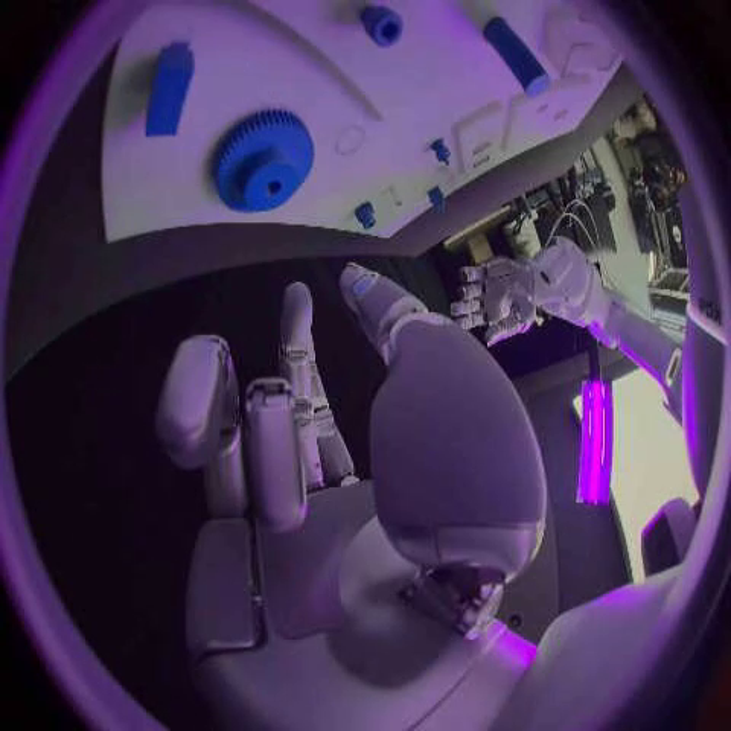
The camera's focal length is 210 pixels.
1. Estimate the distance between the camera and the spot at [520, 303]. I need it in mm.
265 mm
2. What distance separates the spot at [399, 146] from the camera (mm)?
142 mm
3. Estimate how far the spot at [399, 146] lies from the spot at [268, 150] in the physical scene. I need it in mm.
123 mm
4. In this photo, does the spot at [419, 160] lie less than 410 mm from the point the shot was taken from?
yes
